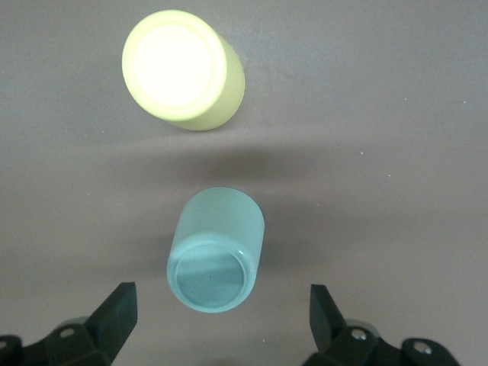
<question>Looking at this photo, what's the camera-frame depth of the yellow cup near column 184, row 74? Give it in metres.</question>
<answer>0.156</answer>
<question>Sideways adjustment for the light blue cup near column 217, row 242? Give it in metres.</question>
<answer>0.006 to the left</answer>
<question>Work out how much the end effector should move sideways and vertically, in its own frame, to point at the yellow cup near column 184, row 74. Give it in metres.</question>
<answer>0.022 to the left, 0.118 up</answer>
